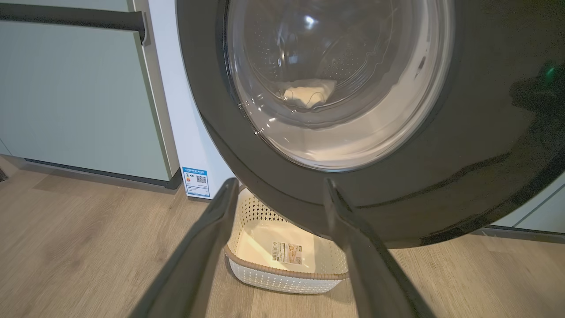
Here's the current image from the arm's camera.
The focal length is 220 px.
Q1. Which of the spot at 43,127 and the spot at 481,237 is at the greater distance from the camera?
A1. the spot at 481,237

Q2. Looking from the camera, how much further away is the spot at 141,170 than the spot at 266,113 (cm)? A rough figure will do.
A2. 14 cm

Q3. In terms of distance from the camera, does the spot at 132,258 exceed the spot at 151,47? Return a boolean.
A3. true

